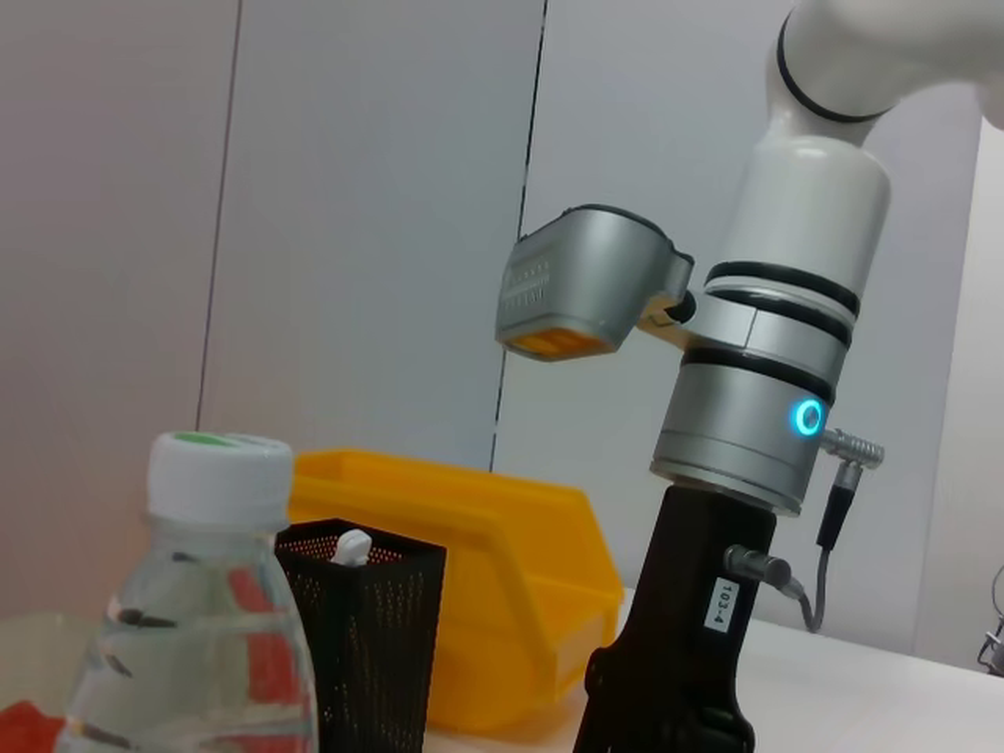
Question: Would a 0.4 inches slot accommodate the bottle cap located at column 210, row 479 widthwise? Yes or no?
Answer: No.

